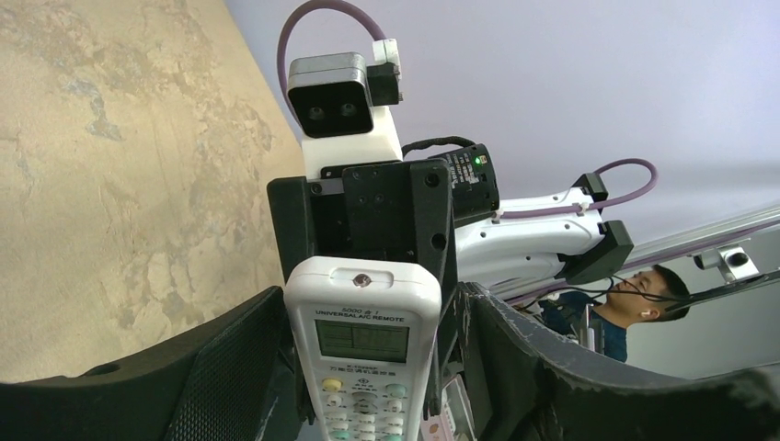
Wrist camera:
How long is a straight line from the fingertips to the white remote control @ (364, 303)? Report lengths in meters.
Around 0.034 m
